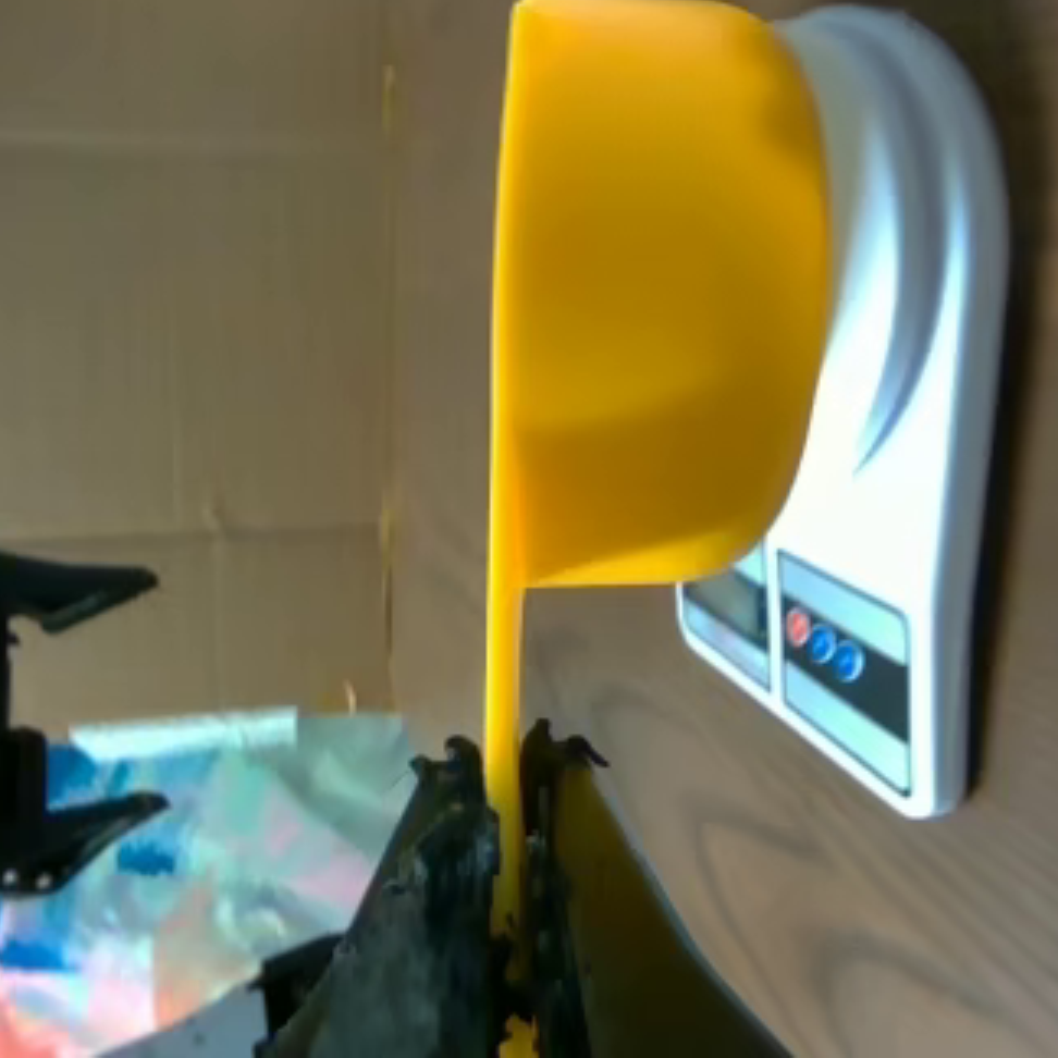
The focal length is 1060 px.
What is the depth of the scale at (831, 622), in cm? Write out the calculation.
Real size: about 21.6 cm
Edge pixels: (817, 750), (878, 11)
Size in the image = sqrt((878 - 817)^2 + (750 - 11)^2) = 742 px
Depth = focal length * real size / size in the image = 1060 * 21.6 / 742 = 30.9 cm
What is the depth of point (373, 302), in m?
1.08
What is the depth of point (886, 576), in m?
0.29
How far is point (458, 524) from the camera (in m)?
0.83
